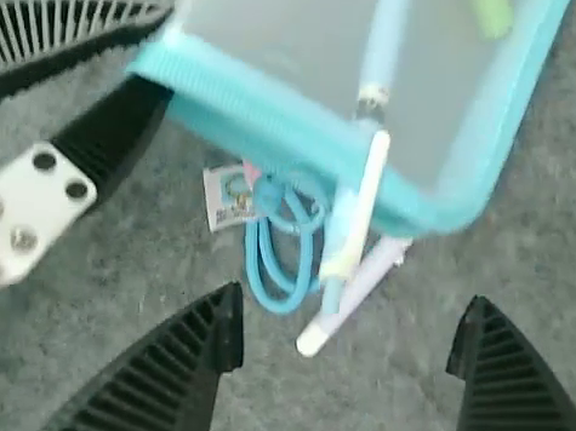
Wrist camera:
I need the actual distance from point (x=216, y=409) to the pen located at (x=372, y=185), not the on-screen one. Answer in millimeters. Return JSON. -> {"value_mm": 158}
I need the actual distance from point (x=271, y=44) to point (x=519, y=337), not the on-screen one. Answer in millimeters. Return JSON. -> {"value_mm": 140}
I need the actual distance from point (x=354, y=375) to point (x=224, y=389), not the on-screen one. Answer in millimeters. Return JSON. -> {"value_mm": 65}
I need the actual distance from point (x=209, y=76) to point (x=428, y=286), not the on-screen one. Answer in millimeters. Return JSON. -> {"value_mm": 151}
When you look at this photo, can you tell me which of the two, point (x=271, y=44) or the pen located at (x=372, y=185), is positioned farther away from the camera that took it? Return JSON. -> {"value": "point (x=271, y=44)"}
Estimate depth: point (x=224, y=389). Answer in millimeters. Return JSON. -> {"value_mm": 273}
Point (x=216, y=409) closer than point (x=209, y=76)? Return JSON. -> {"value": false}
